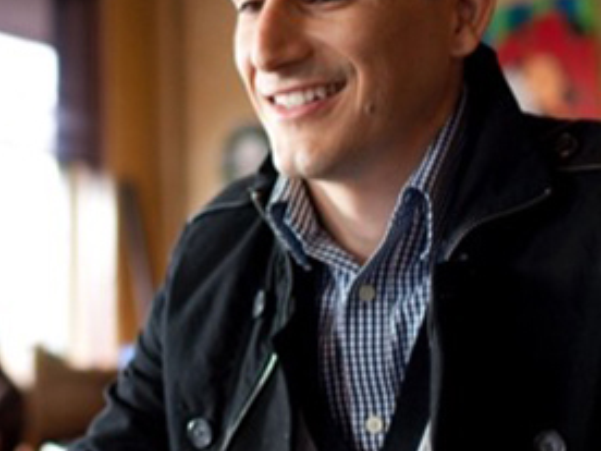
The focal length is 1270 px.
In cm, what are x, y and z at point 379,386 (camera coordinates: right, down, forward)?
(8, 16, 124)

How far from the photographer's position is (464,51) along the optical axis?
1.41 meters

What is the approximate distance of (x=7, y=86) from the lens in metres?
6.69

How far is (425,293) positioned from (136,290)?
19.9 ft

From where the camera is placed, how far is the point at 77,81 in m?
7.08

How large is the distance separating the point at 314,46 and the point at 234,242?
25 centimetres

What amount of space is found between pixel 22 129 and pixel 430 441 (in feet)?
19.0

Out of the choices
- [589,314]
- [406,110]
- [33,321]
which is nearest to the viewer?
[589,314]

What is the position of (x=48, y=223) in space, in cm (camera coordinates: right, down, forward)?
(-137, -1, 687)

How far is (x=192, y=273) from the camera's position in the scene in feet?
4.65

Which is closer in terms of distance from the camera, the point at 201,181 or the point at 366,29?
the point at 366,29

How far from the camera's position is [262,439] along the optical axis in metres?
1.23

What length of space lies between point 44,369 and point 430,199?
3.41 m

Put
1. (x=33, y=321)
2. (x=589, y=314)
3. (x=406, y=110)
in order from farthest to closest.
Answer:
(x=33, y=321) → (x=406, y=110) → (x=589, y=314)

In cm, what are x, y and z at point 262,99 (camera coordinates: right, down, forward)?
(-4, -13, 135)

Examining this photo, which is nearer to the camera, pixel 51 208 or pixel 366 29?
pixel 366 29

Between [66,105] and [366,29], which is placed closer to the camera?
[366,29]

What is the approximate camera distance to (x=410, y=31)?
4.43 feet

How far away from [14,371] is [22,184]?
3.23 ft

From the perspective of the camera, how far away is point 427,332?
3.84 feet

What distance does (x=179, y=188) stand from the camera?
24.5 ft

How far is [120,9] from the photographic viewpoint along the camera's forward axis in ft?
24.1

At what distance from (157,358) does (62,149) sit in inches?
221
